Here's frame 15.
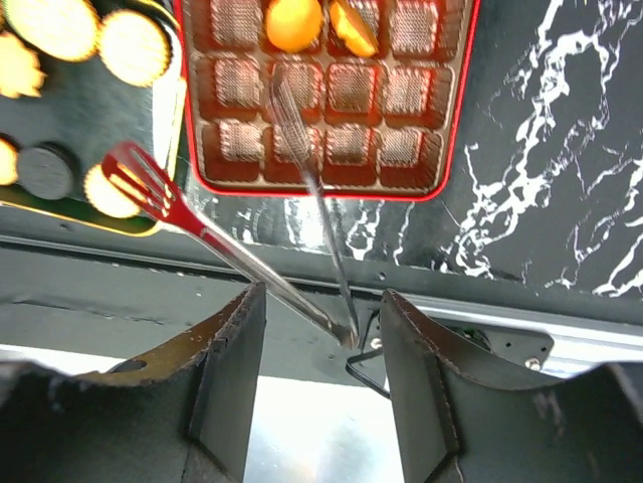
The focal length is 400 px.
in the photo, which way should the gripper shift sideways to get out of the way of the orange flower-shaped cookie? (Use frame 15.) right
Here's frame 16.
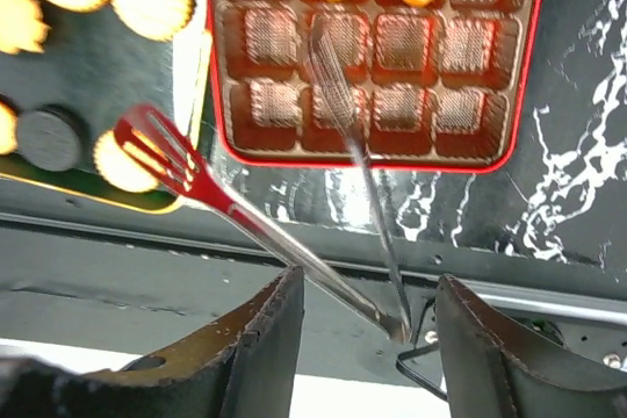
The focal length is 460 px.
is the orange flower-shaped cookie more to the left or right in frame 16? left
